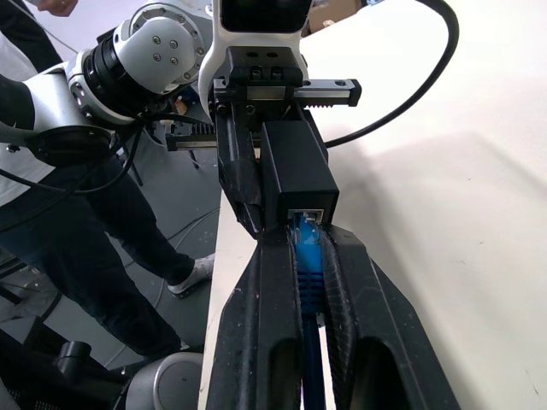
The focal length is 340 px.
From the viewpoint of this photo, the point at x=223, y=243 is 28.2 cm away.
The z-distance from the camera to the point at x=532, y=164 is 21.5 cm.
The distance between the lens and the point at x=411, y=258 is 20.5 cm.
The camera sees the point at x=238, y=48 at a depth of 15.3 cm.
